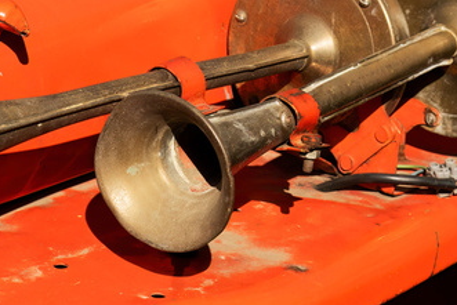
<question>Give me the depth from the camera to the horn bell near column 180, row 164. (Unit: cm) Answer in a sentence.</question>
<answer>The z-distance from the camera to the horn bell near column 180, row 164 is 115 centimeters.</answer>
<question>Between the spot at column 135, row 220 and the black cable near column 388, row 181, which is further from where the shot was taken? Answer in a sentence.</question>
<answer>Comparing the spot at column 135, row 220 and the black cable near column 388, row 181, the more distant object is the black cable near column 388, row 181.</answer>
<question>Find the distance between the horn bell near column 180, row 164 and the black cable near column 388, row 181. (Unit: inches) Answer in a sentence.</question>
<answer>The straight-line distance between the horn bell near column 180, row 164 and the black cable near column 388, row 181 is 10 inches.</answer>
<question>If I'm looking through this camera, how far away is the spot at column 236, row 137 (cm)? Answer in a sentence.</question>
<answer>Seen from the camera, the spot at column 236, row 137 lies at a depth of 113 centimeters.</answer>
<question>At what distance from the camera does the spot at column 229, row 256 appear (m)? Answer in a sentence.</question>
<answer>The depth of the spot at column 229, row 256 is 1.20 meters.</answer>
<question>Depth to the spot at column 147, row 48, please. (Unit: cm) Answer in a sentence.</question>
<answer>The range from the camera to the spot at column 147, row 48 is 133 centimeters.</answer>
